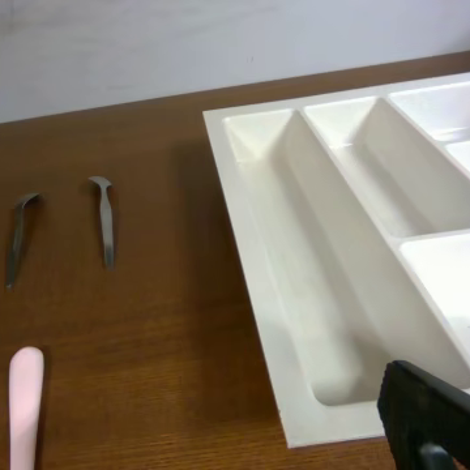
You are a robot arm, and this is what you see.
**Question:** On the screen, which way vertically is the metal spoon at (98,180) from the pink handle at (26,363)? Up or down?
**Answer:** up

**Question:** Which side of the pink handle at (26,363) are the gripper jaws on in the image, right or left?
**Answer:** right

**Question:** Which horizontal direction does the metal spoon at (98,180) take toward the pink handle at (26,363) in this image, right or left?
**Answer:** left

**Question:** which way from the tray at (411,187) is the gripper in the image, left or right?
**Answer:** left

